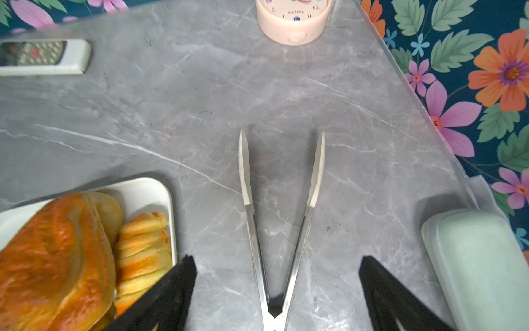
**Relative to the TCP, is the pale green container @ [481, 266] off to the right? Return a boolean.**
true

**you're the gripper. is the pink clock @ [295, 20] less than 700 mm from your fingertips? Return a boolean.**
true

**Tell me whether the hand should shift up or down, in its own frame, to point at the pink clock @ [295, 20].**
You'd move up.

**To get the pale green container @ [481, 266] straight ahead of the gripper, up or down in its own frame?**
Move the gripper down.

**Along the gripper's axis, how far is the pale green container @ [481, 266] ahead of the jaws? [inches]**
Roughly 2.2 in ahead of the tips.

